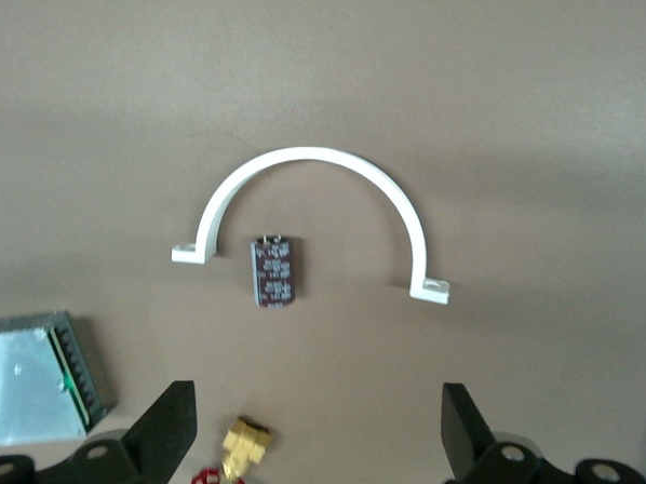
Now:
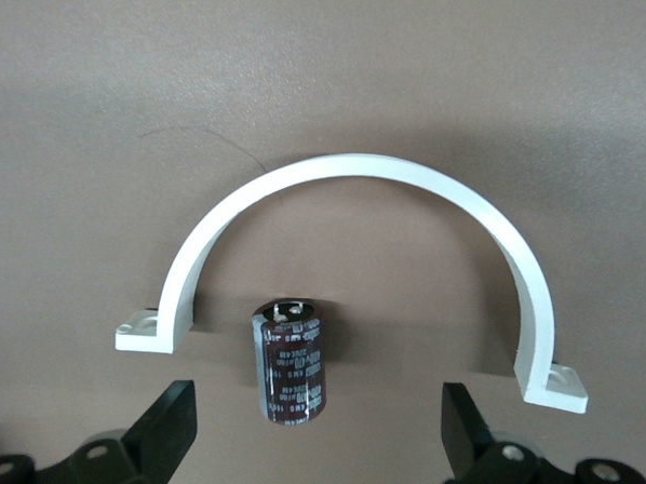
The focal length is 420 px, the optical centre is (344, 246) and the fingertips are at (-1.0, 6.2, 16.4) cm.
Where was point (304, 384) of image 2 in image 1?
[279, 281]
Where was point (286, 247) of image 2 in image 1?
[273, 204]
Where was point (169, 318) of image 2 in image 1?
[202, 241]
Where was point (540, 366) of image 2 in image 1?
[418, 274]
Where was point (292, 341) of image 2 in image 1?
[272, 255]
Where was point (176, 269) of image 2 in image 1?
[206, 214]
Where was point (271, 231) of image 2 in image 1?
[264, 193]
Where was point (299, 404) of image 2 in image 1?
[277, 294]
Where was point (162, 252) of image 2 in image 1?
[198, 204]
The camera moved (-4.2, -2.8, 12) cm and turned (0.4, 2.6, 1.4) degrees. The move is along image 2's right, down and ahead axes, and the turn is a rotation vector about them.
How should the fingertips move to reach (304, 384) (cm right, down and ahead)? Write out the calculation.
Same point in image 1: (279, 281)
Lens distortion: small
Corrected for the turn = (279, 281) rotated by (-0.4, -2.6, -1.4) degrees = (260, 286)
Disparity in y = 286 - 384 = -98 px
Pixels from centre = 286 - 246 = 40 px
Depth = (focal length * move down - pixels from centre * move ahead) / disparity = (420 * (-2.8) - 40 * 12) / (-98) = (-1176 - 480) / (-98) = -1656 / (-98) = 16.9 cm
Right of the camera = (x - centre x) * depth / focal length = (304 - 344) * 16.9 / 420 = -1.6 cm
Down from the camera = (y - centre y) * depth / focal length = (384 - 246) * 16.9 / 420 = 5.6 cm
Offset = (right, down, depth) - fingertips = (-1.6, 5.6, 16.9) - (-1.0, 6.2, 16.4) = (-0.6, -0.6, 0.5) cm
Would the fingertips close on that exact spot? maybe
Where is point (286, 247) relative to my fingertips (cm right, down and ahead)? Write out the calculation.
Same point in image 1: (273, 204)
Lens distortion: small
Corrected for the turn = (273, 204) rotated by (-0.4, -2.6, -1.4) degrees = (252, 209)
Disparity in y = 209 - 247 = -38 px
Pixels from centre = 209 - 246 = -37 px
Depth = (focal length * move down - pixels from centre * move ahead) / disparity = (420 * (-2.8) - (-37) * 12) / (-38) = (-1176 - (-444)) / (-38) = -732 / (-38) = 19.3 cm
Right of the camera = (x - centre x) * depth / focal length = (286 - 344) * 19.3 / 420 = -2.7 cm
Down from the camera = (y - centre y) * depth / focal length = (247 - 246) * 19.3 / 420 = 0.0 cm
Offset = (right, down, depth) - fingertips = (-2.7, 0.0, 19.3) - (-1.0, 6.2, 16.4) = (-1.7, -6.2, 2.9) cm
Would the fingertips close on that exact spot? no
